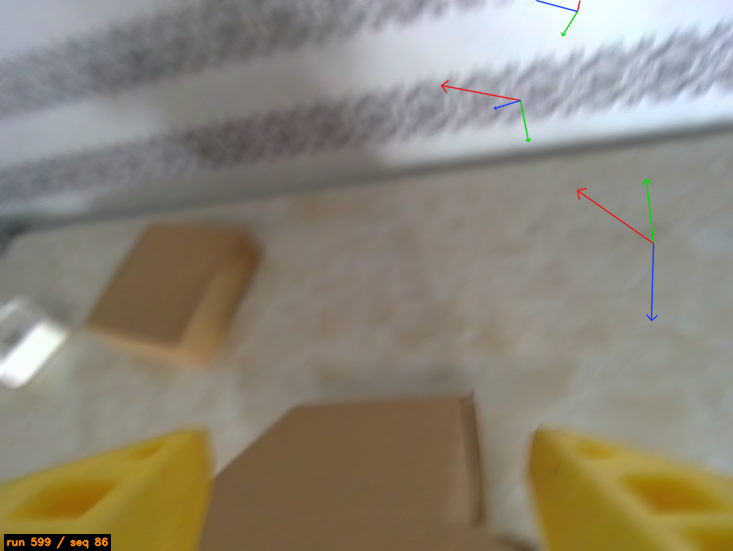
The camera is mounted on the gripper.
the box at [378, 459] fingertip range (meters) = 0.18
